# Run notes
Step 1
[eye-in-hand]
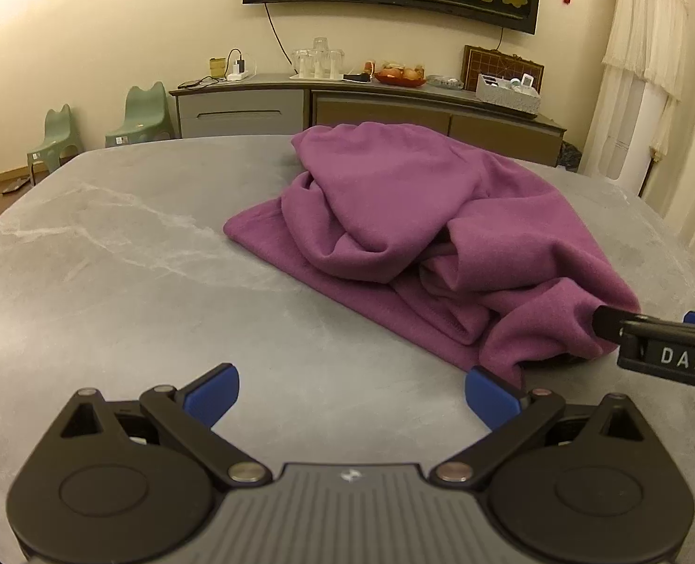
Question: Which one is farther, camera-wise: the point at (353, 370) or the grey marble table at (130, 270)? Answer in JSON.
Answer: {"estimate": "grey marble table at (130, 270)"}

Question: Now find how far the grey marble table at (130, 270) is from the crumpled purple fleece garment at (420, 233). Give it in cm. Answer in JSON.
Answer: {"estimate_cm": 26.6}

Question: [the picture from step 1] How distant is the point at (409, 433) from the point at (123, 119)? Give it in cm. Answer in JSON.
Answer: {"estimate_cm": 230.2}

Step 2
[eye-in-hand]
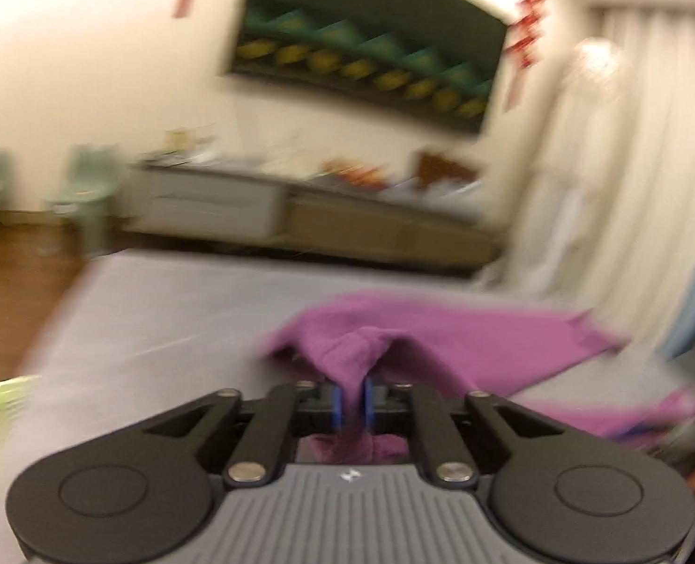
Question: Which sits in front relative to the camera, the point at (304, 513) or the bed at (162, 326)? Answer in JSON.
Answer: {"estimate": "point at (304, 513)"}

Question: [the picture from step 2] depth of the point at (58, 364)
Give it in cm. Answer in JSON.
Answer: {"estimate_cm": 28.1}

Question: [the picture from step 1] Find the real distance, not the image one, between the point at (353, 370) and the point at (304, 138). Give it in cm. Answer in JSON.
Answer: {"estimate_cm": 33.7}

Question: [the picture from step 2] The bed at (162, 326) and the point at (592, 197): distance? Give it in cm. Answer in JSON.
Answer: {"estimate_cm": 235.9}

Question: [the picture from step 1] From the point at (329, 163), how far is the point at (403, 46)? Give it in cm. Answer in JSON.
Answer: {"estimate_cm": 156.7}

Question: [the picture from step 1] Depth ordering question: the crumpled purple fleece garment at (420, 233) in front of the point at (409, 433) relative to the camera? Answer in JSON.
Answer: {"estimate": false}

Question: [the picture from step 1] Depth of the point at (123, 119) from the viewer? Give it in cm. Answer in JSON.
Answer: {"estimate_cm": 167.9}

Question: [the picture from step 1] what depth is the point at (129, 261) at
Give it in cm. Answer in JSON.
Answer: {"estimate_cm": 30.8}

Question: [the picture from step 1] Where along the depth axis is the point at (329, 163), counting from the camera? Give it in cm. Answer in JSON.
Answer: {"estimate_cm": 37.0}

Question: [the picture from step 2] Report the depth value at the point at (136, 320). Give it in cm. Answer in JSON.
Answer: {"estimate_cm": 38.6}

